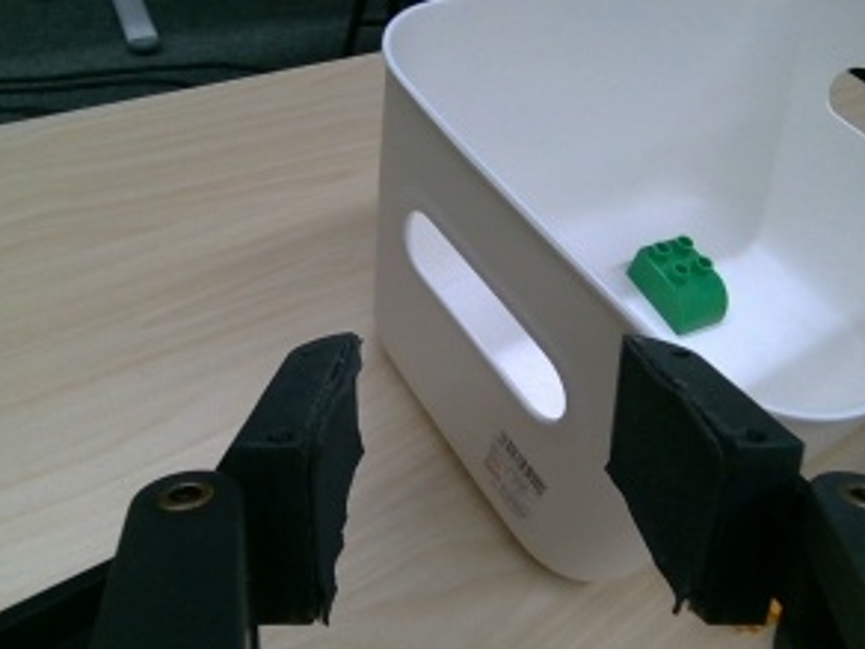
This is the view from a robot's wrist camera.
<question>Planning a pinch grasp: is the green brick near column 676, row 283 narrower than the 6.3 centimeters finger gap? Answer in JSON.</question>
<answer>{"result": true}</answer>
<question>Tell me the distance from the viewpoint to the green brick near column 676, row 283. (Unit: cm) Answer in JSON.</question>
<answer>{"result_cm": 33.6}</answer>
<question>How long would the green brick near column 676, row 283 be if I held it up to a ruler in cm? Answer in JSON.</question>
<answer>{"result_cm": 5.5}</answer>
